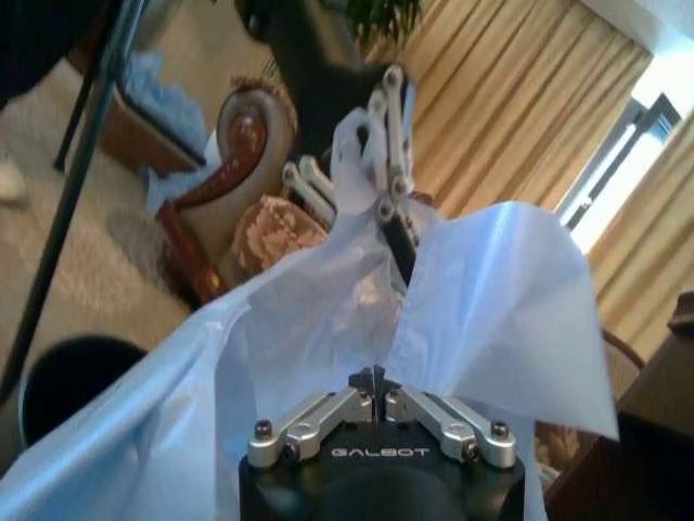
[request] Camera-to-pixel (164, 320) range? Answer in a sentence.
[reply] As far as I can tell, pixel (164, 320) is 106 centimeters from the camera.
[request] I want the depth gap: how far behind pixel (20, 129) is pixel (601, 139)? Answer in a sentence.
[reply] From the camera, pixel (601, 139) is more distant than pixel (20, 129) by 114 centimeters.
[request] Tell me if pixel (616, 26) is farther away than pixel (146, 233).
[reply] yes
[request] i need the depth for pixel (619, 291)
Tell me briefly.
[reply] From the lens, pixel (619, 291) is about 211 centimeters away.
